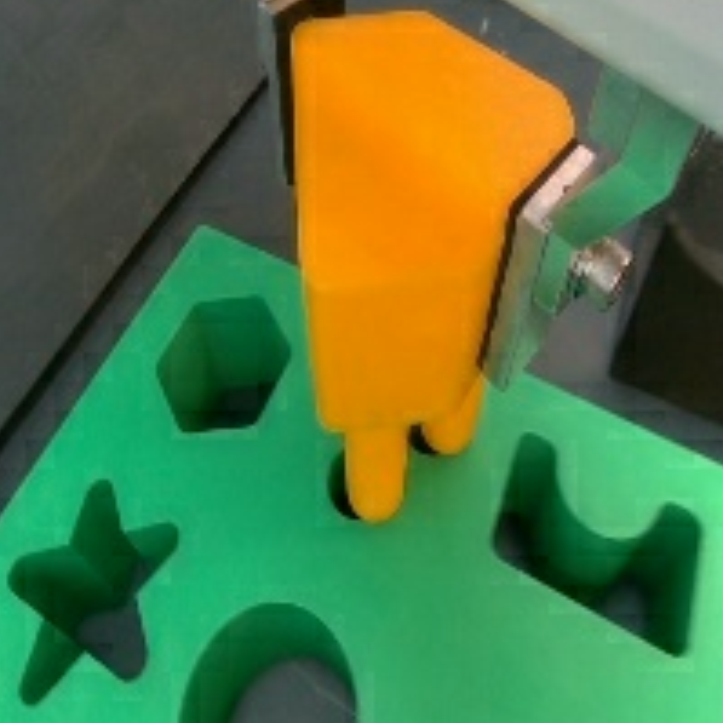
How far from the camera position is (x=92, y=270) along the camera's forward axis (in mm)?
302

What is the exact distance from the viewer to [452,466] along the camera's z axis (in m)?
0.20

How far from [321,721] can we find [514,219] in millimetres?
154

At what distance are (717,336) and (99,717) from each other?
0.24 metres

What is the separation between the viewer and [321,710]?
20.4 centimetres

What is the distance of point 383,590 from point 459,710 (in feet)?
0.11

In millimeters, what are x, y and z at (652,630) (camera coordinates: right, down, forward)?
(104, 72, 202)

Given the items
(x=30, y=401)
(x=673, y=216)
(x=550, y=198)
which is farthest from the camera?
(x=30, y=401)

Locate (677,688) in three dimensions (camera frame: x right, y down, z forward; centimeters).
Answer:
(9.1, 7.0, 16.2)

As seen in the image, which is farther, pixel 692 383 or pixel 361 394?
pixel 692 383

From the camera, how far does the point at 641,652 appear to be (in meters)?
0.17

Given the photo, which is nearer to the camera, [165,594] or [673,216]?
[165,594]

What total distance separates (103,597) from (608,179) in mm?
209

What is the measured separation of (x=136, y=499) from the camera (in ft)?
0.65

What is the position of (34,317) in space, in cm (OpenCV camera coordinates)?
(-16.2, -1.6, 28.0)

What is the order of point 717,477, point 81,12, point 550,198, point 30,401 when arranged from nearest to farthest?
point 550,198
point 717,477
point 30,401
point 81,12

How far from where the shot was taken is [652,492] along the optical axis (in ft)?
0.62

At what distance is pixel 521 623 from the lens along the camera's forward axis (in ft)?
0.56

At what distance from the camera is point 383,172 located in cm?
11.6

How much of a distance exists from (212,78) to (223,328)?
17.3 centimetres

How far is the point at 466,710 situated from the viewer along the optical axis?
6.39 inches

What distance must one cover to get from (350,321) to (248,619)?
103 millimetres

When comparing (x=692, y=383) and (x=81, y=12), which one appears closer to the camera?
(x=692, y=383)
